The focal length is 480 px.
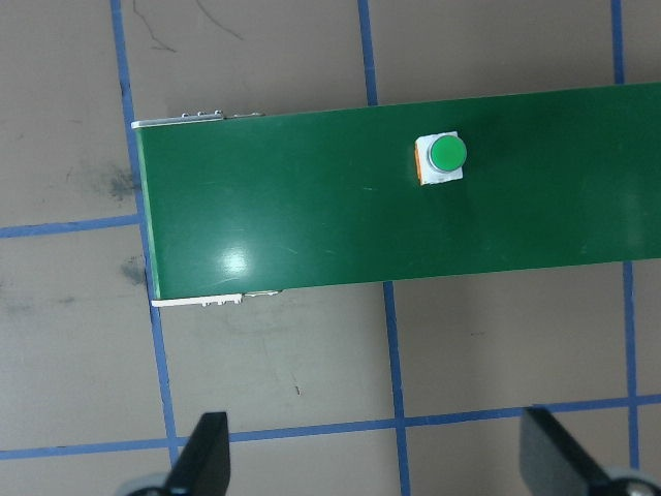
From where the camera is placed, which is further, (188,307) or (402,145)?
(188,307)

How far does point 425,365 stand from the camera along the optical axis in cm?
49.3

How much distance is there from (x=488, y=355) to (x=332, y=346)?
0.161m

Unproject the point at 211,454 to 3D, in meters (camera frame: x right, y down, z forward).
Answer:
(-0.033, 0.055, 0.125)

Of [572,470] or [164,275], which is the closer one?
[572,470]

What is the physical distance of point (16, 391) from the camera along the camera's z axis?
1.651 ft

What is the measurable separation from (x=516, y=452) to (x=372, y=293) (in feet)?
0.743

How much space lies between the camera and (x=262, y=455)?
0.504 metres

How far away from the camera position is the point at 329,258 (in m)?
0.417

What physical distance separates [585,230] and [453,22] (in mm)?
234

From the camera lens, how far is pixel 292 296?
49.0 centimetres

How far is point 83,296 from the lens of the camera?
1.619 ft

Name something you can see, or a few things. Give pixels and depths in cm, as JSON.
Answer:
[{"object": "button", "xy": [439, 157], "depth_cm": 37.0}]

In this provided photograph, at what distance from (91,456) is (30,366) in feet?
0.378

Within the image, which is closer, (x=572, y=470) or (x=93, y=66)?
(x=572, y=470)

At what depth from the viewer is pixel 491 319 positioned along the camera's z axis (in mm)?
488

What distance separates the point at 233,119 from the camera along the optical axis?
0.407 meters

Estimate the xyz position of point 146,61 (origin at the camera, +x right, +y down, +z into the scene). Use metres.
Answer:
(-0.189, -0.182, 0.474)
